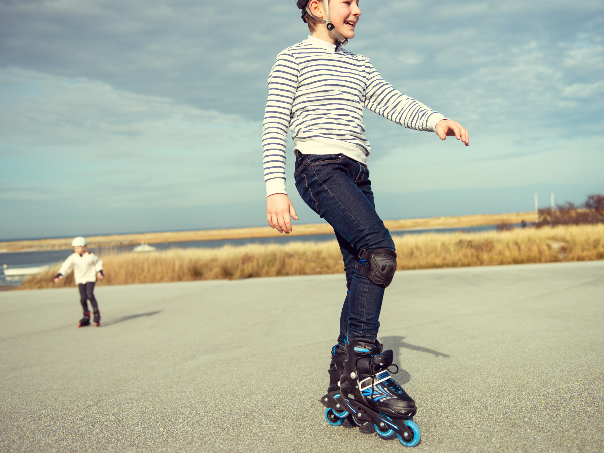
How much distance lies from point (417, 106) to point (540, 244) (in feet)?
46.7

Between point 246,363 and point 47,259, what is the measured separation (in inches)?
2036

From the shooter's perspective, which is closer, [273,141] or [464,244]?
[273,141]

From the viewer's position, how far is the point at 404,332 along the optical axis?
169 inches

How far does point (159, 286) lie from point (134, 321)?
5128 millimetres

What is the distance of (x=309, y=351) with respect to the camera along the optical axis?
376 centimetres

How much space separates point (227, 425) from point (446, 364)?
1.70 meters

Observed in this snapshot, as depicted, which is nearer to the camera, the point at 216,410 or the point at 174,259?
the point at 216,410

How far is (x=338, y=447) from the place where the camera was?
1864 mm

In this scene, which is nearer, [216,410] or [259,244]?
[216,410]

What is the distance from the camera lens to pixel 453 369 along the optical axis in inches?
117

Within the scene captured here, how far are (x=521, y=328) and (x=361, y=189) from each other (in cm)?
305

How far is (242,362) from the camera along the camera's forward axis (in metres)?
3.54

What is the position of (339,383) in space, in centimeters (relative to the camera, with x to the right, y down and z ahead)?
(18, 76, 205)

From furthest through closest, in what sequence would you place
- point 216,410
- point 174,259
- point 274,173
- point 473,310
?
point 174,259
point 473,310
point 216,410
point 274,173

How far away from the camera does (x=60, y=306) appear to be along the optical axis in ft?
27.5

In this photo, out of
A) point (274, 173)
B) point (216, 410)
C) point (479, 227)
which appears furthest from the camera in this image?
point (479, 227)

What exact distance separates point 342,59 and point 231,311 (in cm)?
501

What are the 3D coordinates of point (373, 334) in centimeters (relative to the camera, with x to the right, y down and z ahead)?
(32, 49, 189)

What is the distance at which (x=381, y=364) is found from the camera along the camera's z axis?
1894 millimetres

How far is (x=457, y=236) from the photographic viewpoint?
59.5 ft

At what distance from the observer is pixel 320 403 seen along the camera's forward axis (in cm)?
246

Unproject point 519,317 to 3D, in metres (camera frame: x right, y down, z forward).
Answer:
(2.46, 1.03, 4.72)
